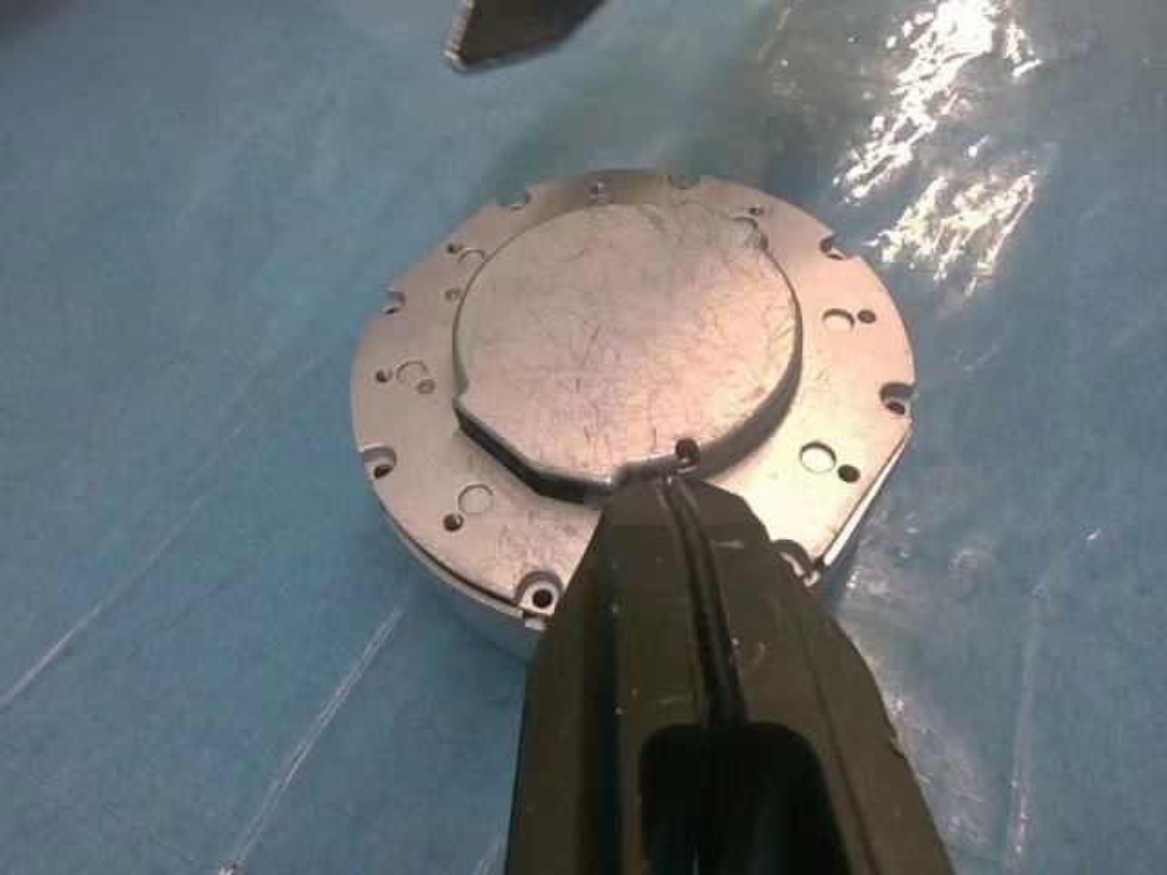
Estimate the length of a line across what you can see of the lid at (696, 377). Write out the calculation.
True size ≈ 9.6 cm
Opposite edges: (361, 454), (903, 331)
Size in pixels = √((903 − 361)² + (454 − 331)²) = 556 px
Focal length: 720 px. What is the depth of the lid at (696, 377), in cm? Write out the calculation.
Depth = focal length × true size / size in pixels = 720 × 9.6 / 556 = 12.4 cm
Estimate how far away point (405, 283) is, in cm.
14.1
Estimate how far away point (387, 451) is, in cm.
12.1
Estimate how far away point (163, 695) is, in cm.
13.7
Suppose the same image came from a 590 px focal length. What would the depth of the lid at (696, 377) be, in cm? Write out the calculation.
Depth = focal length × true size / size in pixels = 590 × 9.6 / 556 = 10.2 cm
